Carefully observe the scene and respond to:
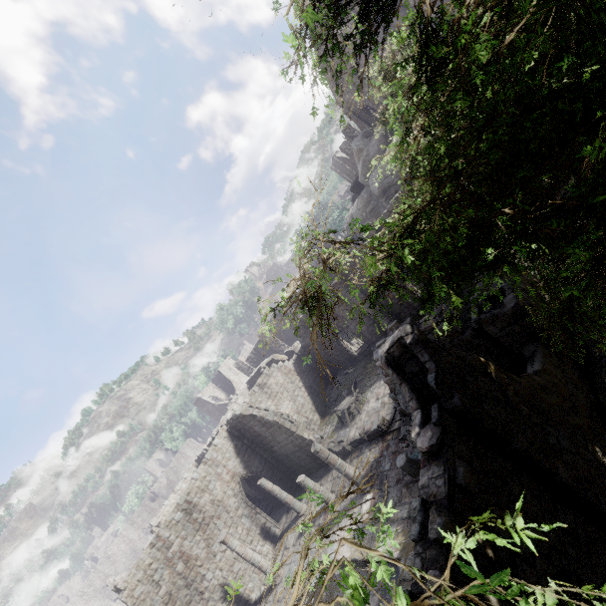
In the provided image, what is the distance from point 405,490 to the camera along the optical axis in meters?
13.3

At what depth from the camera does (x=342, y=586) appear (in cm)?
127

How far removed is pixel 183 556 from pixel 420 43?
24.2 m

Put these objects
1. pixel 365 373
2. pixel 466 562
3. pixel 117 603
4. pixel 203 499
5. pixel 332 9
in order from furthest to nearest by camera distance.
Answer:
pixel 117 603
pixel 365 373
pixel 203 499
pixel 466 562
pixel 332 9

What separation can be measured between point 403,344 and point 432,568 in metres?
3.95

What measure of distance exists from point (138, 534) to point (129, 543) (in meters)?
1.62

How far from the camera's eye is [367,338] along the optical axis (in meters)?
26.6

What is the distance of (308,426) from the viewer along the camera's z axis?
1068 inches

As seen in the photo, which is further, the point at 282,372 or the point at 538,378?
the point at 282,372

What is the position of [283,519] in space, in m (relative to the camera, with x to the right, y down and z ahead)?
(-1.32, 14.78, 21.85)

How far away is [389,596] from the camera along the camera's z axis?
11.1m

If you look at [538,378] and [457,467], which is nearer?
[457,467]

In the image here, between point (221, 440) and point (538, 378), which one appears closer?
point (538, 378)

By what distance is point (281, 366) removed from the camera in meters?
29.3

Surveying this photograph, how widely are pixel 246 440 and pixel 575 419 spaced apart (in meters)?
20.1

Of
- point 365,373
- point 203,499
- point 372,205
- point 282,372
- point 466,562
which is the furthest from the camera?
point 372,205

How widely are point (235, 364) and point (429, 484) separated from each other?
3645cm

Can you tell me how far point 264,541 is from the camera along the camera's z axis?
2066 cm

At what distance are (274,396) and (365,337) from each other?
915 cm

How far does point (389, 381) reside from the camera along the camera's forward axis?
1473 cm

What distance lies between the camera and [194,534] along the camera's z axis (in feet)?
62.9

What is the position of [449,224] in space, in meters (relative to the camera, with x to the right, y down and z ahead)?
(1.37, -0.73, 3.00)

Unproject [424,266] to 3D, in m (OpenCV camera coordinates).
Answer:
(1.06, -0.31, 2.79)
